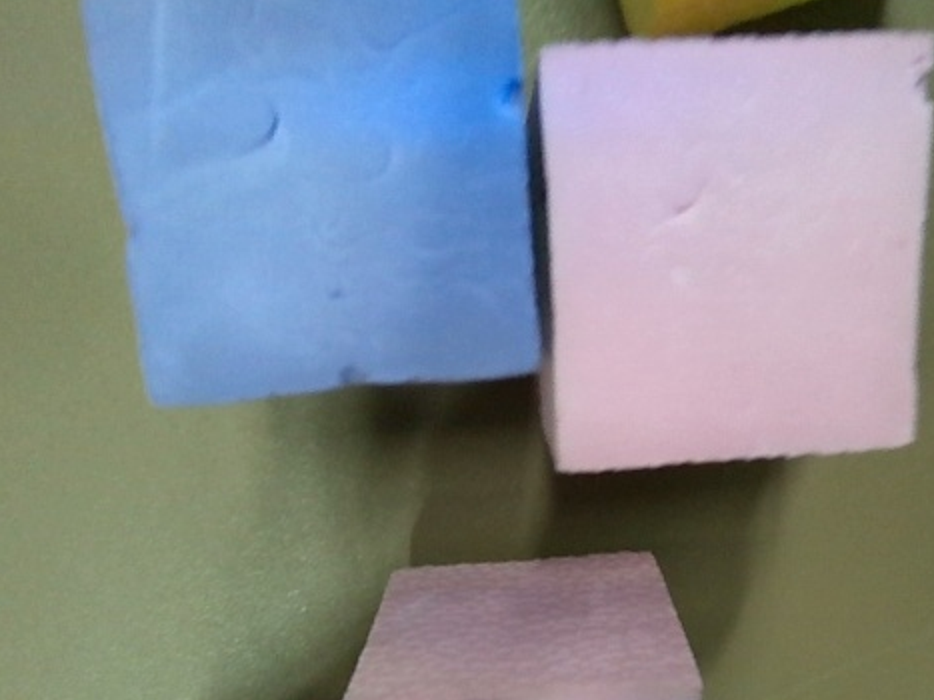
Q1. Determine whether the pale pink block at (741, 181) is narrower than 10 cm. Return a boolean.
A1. True

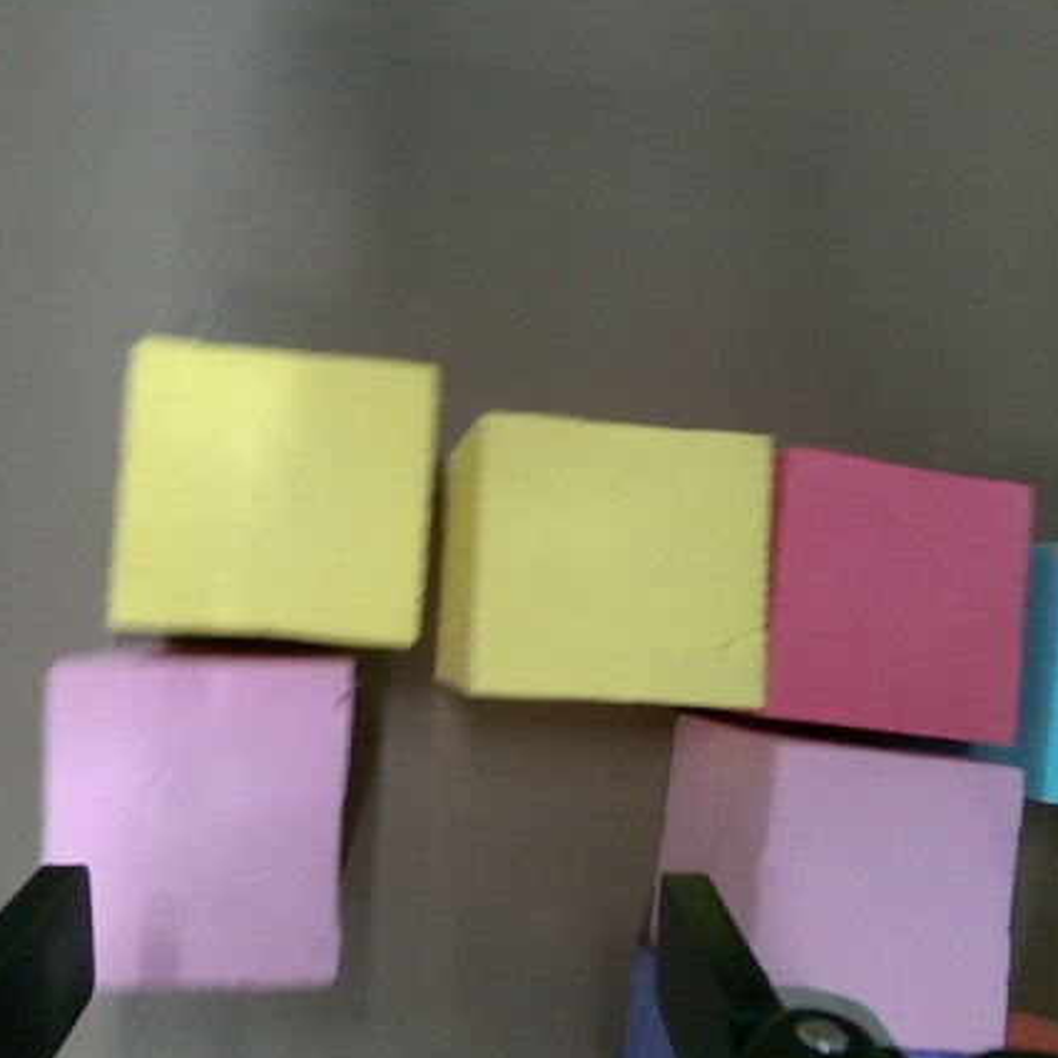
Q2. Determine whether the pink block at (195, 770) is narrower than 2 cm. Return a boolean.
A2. False

